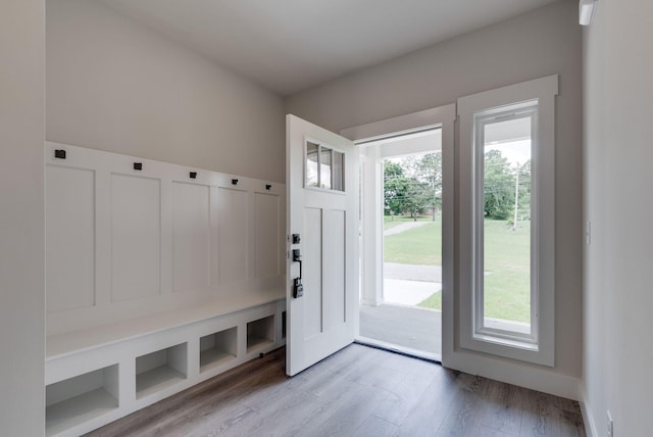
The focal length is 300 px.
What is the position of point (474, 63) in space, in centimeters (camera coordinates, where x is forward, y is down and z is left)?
(238, -122, -118)

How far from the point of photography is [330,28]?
2363 mm

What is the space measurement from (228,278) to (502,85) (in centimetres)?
277

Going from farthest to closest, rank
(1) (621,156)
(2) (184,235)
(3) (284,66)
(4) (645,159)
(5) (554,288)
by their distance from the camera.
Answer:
(3) (284,66) → (2) (184,235) → (5) (554,288) → (1) (621,156) → (4) (645,159)

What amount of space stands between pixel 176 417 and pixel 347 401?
1.07 metres

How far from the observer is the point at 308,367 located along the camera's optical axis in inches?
97.2

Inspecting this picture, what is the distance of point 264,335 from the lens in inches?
115

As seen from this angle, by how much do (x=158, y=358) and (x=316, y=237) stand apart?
5.06 ft

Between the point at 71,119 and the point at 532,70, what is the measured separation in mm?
3165

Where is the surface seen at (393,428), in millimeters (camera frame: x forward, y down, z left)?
(1740, 1213, -387)

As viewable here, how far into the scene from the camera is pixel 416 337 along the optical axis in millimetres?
3199

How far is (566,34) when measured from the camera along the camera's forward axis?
2037 mm

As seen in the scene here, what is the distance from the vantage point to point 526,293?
228 cm

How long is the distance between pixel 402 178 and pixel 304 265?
12.4ft

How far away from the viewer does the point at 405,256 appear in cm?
630

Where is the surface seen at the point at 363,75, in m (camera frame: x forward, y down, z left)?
(2.97, -1.42, -0.37)

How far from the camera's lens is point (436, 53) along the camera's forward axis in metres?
2.55

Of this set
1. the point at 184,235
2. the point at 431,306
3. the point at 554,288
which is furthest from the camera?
the point at 431,306

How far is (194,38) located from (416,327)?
11.9ft

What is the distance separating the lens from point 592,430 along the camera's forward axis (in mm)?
1594

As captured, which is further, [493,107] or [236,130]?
[236,130]

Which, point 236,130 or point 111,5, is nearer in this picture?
point 111,5

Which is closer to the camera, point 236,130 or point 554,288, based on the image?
point 554,288
